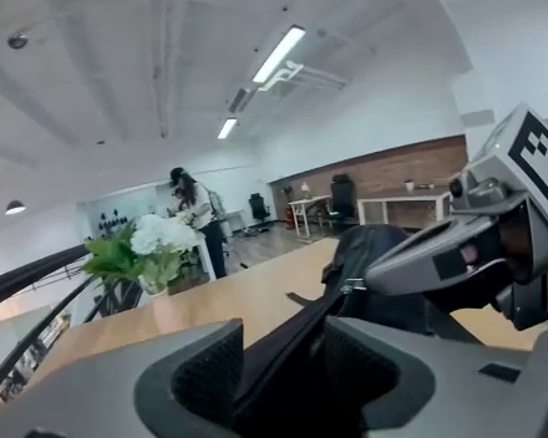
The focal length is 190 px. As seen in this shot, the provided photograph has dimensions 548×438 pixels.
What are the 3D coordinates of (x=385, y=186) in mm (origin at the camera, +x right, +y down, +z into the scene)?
(1836, -567, 2810)

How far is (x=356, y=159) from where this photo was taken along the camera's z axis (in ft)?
10.29

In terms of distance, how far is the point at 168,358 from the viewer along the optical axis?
6.0 cm

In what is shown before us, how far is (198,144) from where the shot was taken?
5262 millimetres

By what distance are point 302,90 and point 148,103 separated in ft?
10.57

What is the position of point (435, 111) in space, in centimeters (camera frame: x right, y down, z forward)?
(207.1, -145.0, 179.8)

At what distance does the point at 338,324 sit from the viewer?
0.09 m

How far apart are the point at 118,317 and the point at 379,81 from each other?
373.0cm

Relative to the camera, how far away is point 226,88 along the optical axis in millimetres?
3482

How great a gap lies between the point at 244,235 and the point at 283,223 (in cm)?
120.8

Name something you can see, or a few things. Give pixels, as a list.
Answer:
- person (191, 204)
- bag (303, 316)

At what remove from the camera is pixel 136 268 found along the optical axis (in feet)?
0.99

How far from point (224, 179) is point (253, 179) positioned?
893 millimetres

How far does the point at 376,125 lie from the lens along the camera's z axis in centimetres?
258.8

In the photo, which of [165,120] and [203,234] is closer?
[203,234]

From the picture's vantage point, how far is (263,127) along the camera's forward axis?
515.2 cm

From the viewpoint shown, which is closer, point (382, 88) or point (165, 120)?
point (382, 88)

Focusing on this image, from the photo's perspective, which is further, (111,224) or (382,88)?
(111,224)
